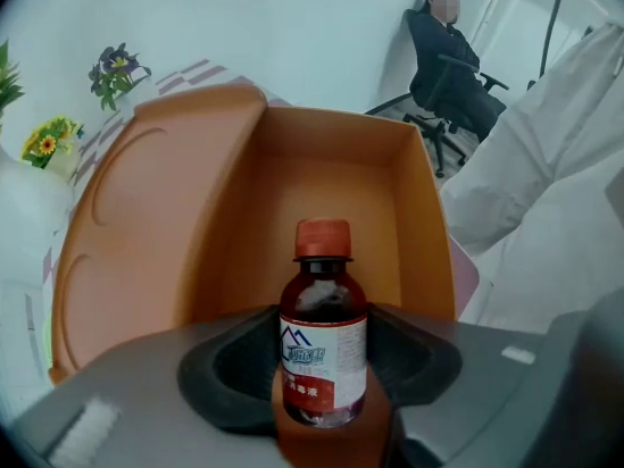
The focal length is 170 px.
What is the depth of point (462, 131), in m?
1.28
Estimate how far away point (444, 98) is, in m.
0.74
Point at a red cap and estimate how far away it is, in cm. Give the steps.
Pixel: (319, 236)
Opposite edges: (323, 218), (323, 256)
Size in the image = 256 - 218 = 38 px
Actual size: about 1.8 cm
Depth = focal length * actual size / size in the image = 170 * 1.8 / 38 = 8.1 cm
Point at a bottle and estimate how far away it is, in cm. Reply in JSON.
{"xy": [322, 331], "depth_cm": 7.1}
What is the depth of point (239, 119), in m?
0.10
